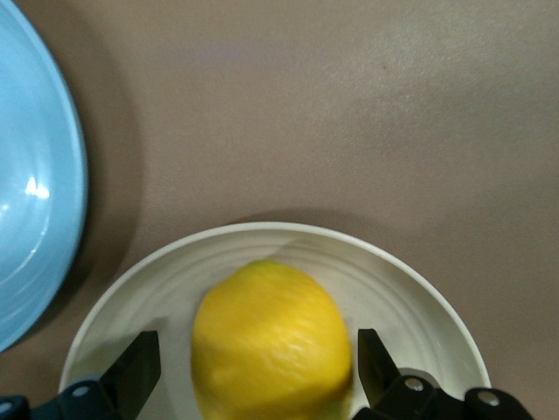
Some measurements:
(1) distance from camera to the spot at (341, 301)?
Options: 0.044 m | 0.023 m | 0.084 m | 0.159 m
Solution: 0.159 m
(2) Does the yellow lemon at (272, 341) appear deeper in the image than the spot at (198, 62)?
Options: Yes | No
Solution: No
(3) Please compare the beige plate at (410, 290) and the spot at (383, 357) and say which is nearer to the camera.
Options: the beige plate at (410, 290) | the spot at (383, 357)
Solution: the spot at (383, 357)
(4) How far away does the spot at (231, 360) sit from the point where this was shot?
Options: 0.070 m | 0.130 m | 0.038 m | 0.020 m
Solution: 0.130 m
(5) Which is the closer of the two, the spot at (255, 310) or the spot at (118, 250)?
Options: the spot at (118, 250) | the spot at (255, 310)
Solution: the spot at (255, 310)
(6) Tell me the distance between the camera and the spot at (214, 325).
Options: 0.137 m | 0.063 m | 0.298 m
Solution: 0.137 m
(7) If you measured straight from the beige plate at (410, 290) to the yellow lemon at (272, 341) with a ruler, what would you get?
Options: 0.019 m | 0.036 m | 0.068 m
Solution: 0.068 m
